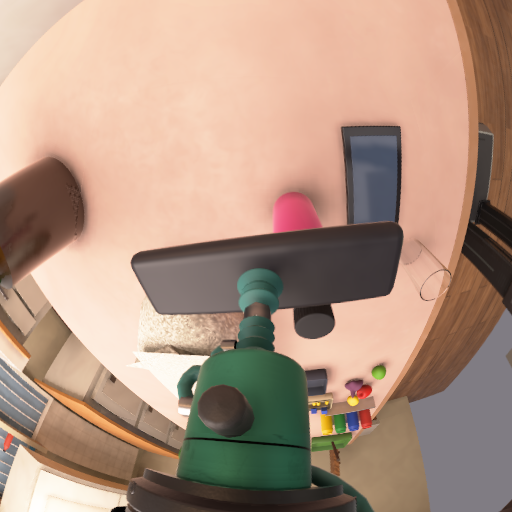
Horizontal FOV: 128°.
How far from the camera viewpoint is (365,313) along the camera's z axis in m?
0.486

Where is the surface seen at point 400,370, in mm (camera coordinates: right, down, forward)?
(528, 418, 646)

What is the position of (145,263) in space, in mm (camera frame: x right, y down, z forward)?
(-63, 4, 121)

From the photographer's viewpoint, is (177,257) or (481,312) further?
(481,312)

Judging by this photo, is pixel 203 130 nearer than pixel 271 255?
No

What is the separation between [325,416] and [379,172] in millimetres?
983

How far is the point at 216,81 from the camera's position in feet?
0.856

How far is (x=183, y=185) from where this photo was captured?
1.159ft

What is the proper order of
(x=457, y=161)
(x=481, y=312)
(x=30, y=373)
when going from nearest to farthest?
(x=457, y=161)
(x=30, y=373)
(x=481, y=312)

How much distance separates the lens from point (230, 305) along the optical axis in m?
0.132

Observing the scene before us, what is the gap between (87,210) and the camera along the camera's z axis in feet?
1.263

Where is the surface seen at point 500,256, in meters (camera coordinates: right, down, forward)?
(0.803, 0.002, 0.441)

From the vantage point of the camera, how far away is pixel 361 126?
0.897 feet

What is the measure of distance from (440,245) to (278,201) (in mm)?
363

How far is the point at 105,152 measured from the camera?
0.320 metres

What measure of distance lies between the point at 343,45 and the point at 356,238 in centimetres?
32.5

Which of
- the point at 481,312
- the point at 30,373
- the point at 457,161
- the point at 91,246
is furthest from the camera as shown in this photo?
the point at 481,312

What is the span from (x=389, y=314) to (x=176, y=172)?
0.557 metres

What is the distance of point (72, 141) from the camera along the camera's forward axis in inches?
11.95

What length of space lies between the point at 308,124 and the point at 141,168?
0.280m

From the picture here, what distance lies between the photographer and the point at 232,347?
0.088 metres

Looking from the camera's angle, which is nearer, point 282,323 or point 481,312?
point 282,323

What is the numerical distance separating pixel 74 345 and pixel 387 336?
8.253 feet
